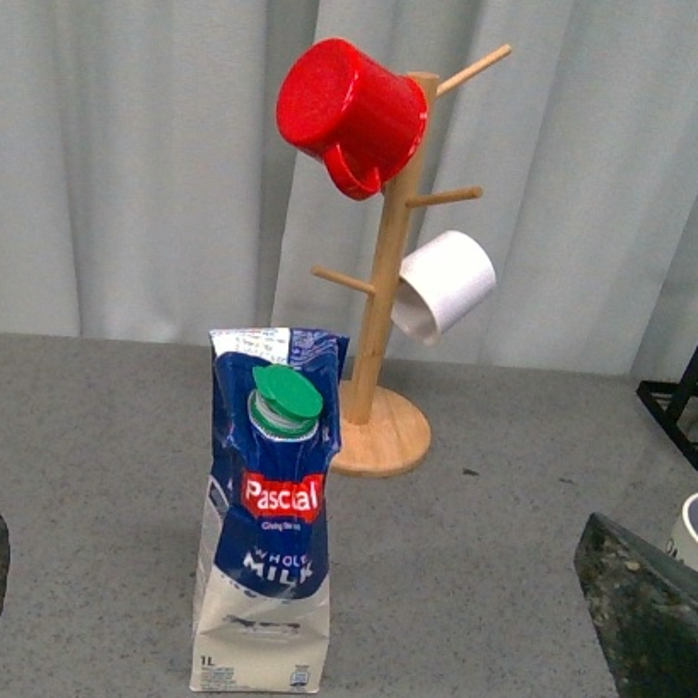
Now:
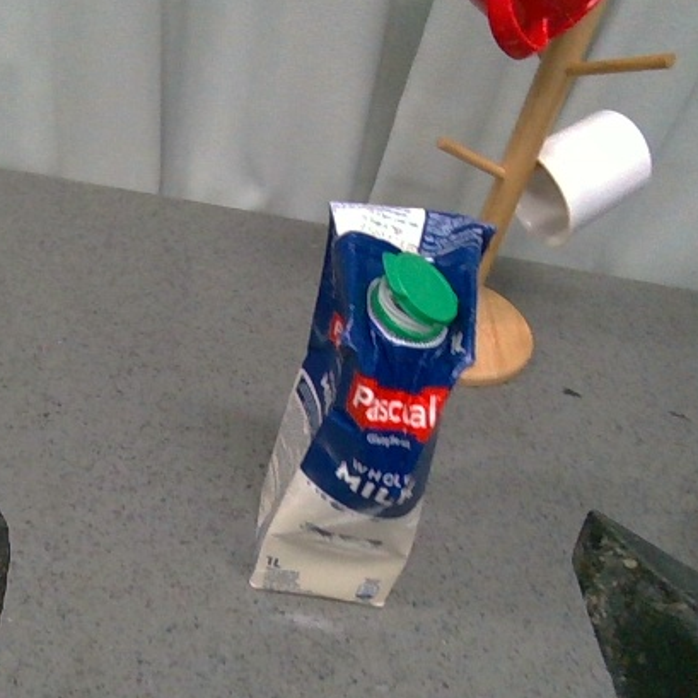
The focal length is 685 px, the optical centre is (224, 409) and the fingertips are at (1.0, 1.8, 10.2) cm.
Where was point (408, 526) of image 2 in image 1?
[320, 605]
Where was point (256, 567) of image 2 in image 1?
[192, 669]
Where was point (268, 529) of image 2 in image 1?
[197, 629]
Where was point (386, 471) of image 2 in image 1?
[284, 554]
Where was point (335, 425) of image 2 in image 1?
[234, 518]
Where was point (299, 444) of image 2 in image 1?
[215, 544]
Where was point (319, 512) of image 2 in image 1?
[237, 603]
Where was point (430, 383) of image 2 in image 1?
[309, 471]
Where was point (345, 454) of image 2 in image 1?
[247, 544]
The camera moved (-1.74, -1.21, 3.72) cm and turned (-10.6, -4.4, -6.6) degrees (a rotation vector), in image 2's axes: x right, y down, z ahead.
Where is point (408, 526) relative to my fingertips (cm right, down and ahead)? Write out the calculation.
In image 1: (320, 605)
Lens distortion: small
With the camera's turn undone = (320, 605) rotated by (10.6, 4.4, 6.6) degrees = (354, 487)
Parallax in x = 354 - 408 = -54 px
Pixels from centre = 354 - 224 = 130 px
Depth = (focal length · move right - pixels from centre · move ahead) / parallax = (685 · (-1.74) - 130 · 3.72) / (-54) = (-1191.9 - 483.6) / (-54) = -1675.5 / (-54) = 31.0 cm
Right of the camera = (x - centre x) · depth / focal length = (408 - 224) · 31.0 / 685 = 8.3 cm
Down from the camera = (y - centre y) · depth / focal length = (526 - 409) · 31.0 / 685 = 5.3 cm
From the fingertips = (right, down, depth) - fingertips = (8.3, 5.3, 31.0) - (1.0, 1.8, 10.2) = (7.3, 3.5, 20.8) cm
Between the fingers? no
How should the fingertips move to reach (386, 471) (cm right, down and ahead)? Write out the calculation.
In image 1: (284, 554)
Lens distortion: small
With the camera's turn undone = (284, 554) rotated by (10.6, 4.4, 6.6) degrees = (326, 435)
Parallax in x = 326 - 386 = -60 px
Pixels from centre = 326 - 224 = 102 px
Depth = (focal length · move right - pixels from centre · move ahead) / parallax = (685 · (-1.74) - 102 · 3.72) / (-60) = (-1191.9 - 379.44) / (-60) = -1571.34 / (-60) = 26.2 cm
Right of the camera = (x - centre x) · depth / focal length = (386 - 224) · 26.2 / 685 = 6.2 cm
Down from the camera = (y - centre y) · depth / focal length = (471 - 409) · 26.2 / 685 = 2.4 cm
From the fingertips = (right, down, depth) - fingertips = (6.2, 2.4, 26.2) - (1.0, 1.8, 10.2) = (5.2, 0.6, 16.0) cm
Between the fingers? no
